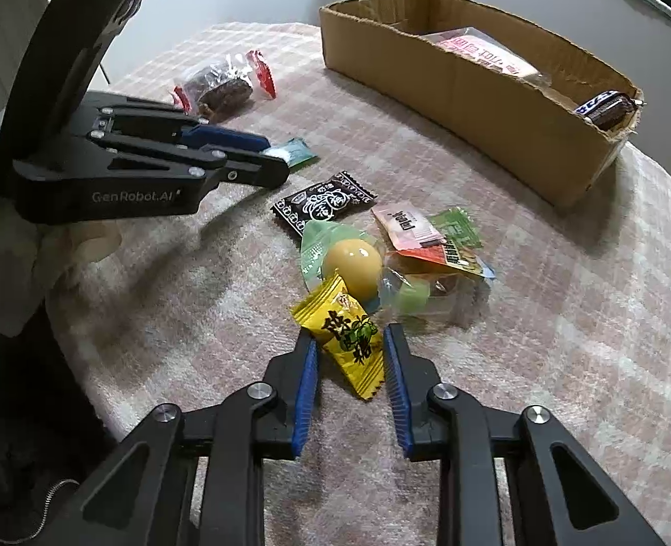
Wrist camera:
Distance from camera to pixel (512, 108): does it exceed 9 in?
No
In this picture, how far from the camera is pixel (298, 344)? In inches, please.
4.2 in
Does pixel (385, 212) or pixel (297, 70) sit farther from the camera?
Pixel (297, 70)
